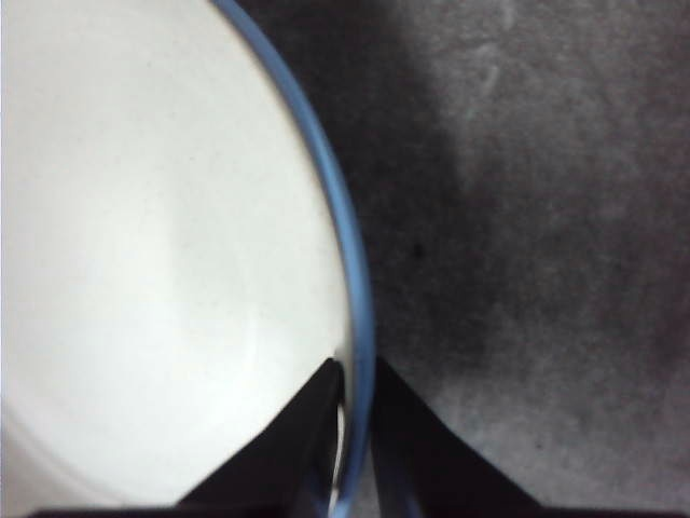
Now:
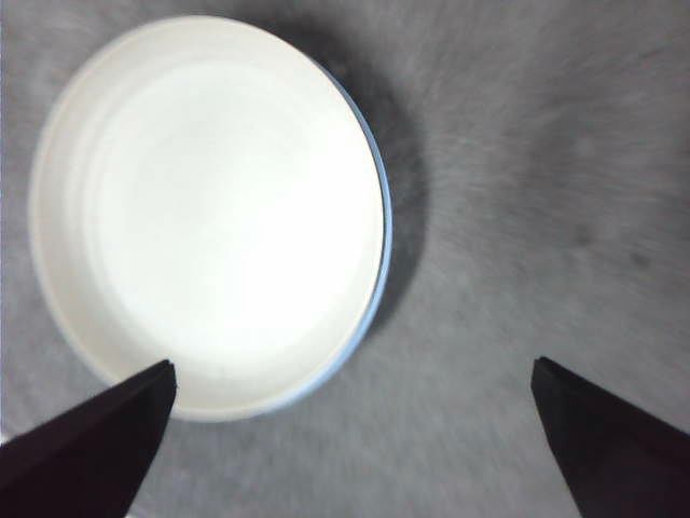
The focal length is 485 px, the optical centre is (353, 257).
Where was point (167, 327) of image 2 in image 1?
out of view
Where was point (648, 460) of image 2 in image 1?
on the gripper
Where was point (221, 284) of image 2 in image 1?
out of view
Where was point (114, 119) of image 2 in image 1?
out of view
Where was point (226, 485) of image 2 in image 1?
out of view
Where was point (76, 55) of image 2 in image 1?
out of view
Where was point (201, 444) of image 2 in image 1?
out of view
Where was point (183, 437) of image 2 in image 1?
out of view
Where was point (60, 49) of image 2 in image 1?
out of view
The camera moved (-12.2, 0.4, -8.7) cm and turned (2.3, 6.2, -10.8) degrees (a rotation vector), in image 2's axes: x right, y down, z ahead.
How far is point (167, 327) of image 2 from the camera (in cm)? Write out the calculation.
In image 1: out of view, so can't triangulate
Estimated depth ≈ 28.3 cm
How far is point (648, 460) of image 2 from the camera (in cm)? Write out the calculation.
In image 1: it moves with the camera, so can't triangulate
Estimated depth ≈ 8.1 cm
